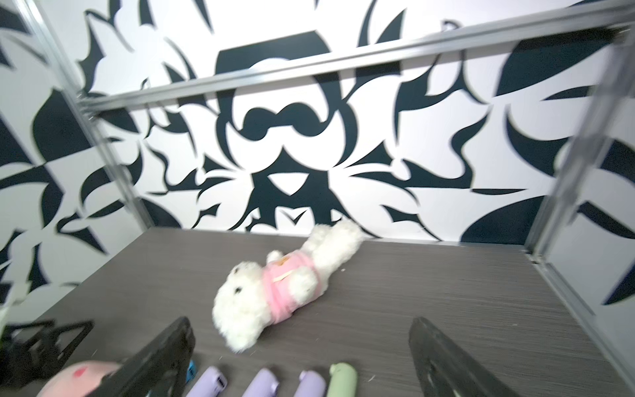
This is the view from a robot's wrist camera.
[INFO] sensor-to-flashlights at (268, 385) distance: 32.0 cm
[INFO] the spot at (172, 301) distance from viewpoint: 51.1 cm
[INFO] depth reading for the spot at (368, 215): 60.1 cm
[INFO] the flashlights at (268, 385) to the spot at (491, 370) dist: 32.8 cm
